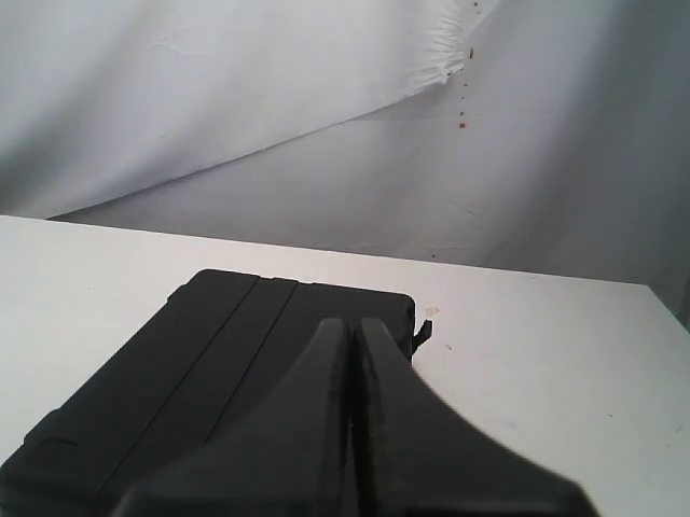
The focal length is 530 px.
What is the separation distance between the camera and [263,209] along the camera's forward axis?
1.000 metres

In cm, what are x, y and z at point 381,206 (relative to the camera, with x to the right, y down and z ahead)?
(6.8, -5.6, 97.7)

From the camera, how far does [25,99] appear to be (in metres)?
0.961

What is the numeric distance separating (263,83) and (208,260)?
15.16 inches

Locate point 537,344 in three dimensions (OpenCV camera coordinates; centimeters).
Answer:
(19.4, 10.8, 53.9)

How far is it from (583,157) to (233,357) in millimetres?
744

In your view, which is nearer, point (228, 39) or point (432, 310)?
point (432, 310)

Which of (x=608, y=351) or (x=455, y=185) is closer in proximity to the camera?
(x=608, y=351)

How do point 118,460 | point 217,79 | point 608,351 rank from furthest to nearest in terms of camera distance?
point 217,79 > point 608,351 > point 118,460

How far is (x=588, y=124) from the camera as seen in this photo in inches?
35.07

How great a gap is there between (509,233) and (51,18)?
87.5 centimetres

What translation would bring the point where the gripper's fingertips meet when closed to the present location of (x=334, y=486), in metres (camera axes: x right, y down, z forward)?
(-0.003, -0.008, -0.065)

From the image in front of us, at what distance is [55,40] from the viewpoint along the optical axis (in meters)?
0.914

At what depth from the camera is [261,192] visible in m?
0.988

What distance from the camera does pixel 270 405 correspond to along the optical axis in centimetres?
7.9

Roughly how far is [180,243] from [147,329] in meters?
0.290

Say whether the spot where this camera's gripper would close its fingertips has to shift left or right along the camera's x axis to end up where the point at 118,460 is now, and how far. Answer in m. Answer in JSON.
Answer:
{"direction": "left", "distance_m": 0.130}

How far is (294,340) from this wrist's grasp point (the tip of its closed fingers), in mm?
308

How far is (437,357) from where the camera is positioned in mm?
505

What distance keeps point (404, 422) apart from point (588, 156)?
3.095ft

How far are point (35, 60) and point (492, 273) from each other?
845 mm

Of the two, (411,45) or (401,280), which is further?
(411,45)

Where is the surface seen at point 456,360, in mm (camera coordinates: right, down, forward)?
(106, 117, 504)

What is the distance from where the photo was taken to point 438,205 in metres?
0.968

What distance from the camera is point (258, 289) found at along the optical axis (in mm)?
497

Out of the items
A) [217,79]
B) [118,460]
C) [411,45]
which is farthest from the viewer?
[217,79]

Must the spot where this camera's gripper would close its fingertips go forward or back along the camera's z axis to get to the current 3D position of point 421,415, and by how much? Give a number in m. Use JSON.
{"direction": "back", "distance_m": 0.044}
